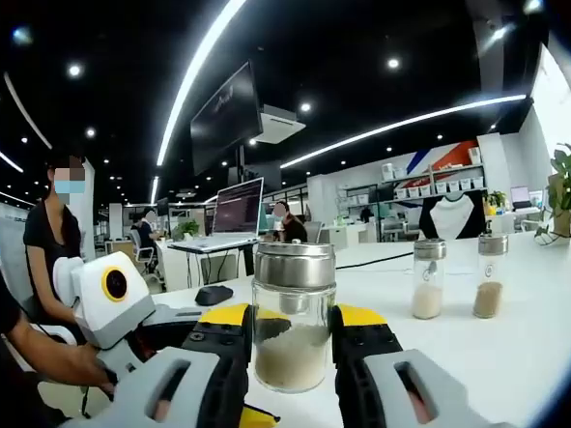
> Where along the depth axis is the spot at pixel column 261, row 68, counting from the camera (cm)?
235.9
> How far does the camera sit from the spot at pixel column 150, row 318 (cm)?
13.4
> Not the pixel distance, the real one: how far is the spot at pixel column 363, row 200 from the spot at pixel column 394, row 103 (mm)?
2850
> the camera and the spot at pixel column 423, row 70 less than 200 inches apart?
Yes.
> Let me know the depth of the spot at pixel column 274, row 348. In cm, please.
8.8
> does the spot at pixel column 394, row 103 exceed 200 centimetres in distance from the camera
Yes.
